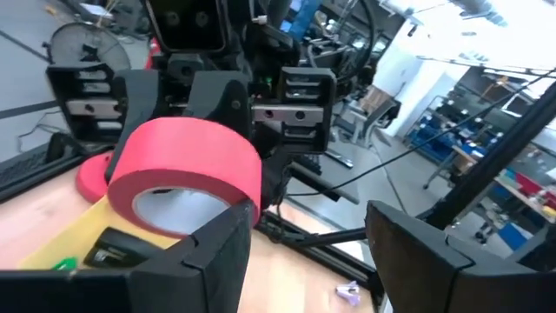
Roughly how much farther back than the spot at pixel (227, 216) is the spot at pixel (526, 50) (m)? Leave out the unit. 3.93
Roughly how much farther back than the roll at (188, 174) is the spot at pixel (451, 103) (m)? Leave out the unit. 5.26
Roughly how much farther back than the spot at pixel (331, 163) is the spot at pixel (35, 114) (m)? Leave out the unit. 0.75
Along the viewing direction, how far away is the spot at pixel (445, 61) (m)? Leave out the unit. 5.32
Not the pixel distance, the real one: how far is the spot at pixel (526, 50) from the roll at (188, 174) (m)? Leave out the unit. 5.54
